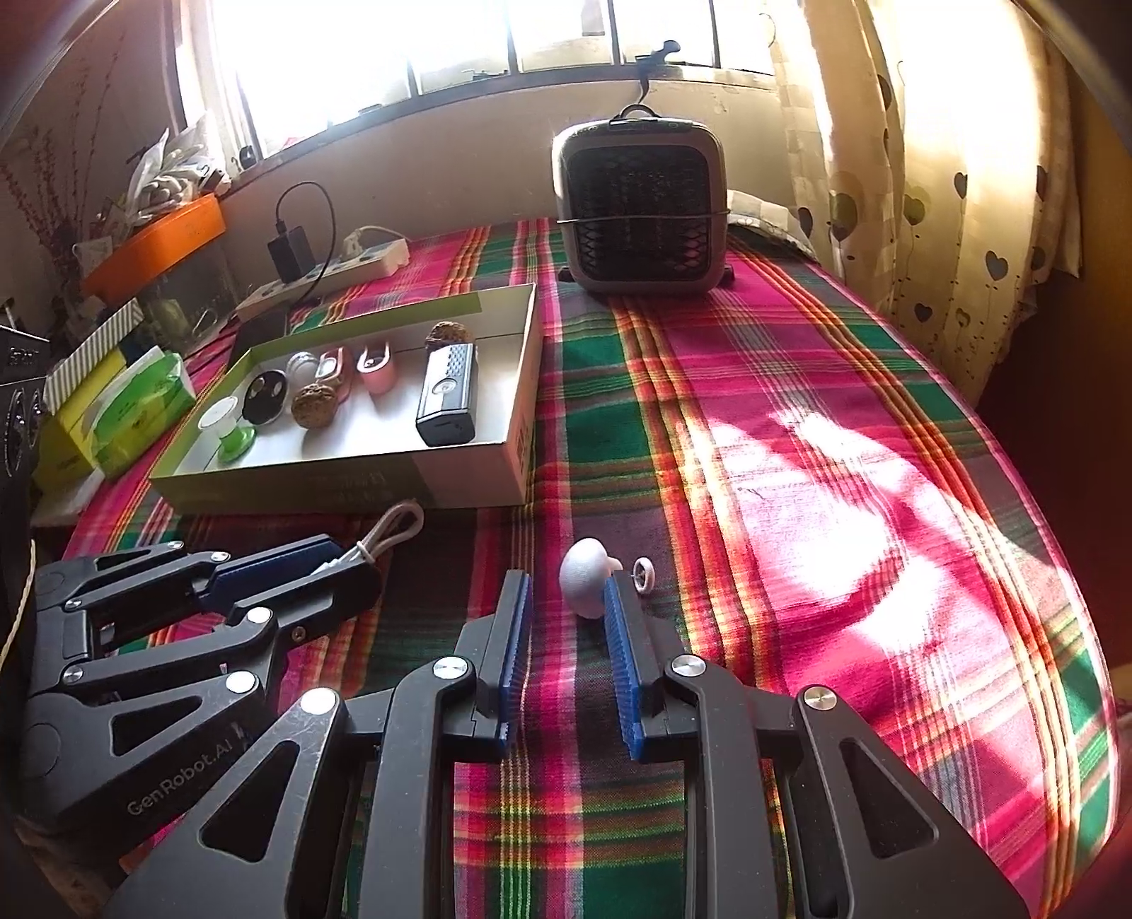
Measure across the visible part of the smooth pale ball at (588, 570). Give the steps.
Actual size ≈ 2.4 cm
Edges: (573, 611), (600, 542)
Size in pixels = √((600 − 573)² + (611 − 542)²) = 74 px
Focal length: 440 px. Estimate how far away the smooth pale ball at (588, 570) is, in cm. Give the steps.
Depth = focal length × actual size / size in pixels = 440 × 2.4 / 74 = 14.3 cm
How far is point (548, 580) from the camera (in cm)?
15.4
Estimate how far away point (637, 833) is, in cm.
9.0
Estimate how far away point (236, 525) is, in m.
0.191
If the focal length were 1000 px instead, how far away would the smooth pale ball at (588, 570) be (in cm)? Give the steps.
Depth = focal length × actual size / size in pixels = 1000 × 2.4 / 74 = 32.4 cm
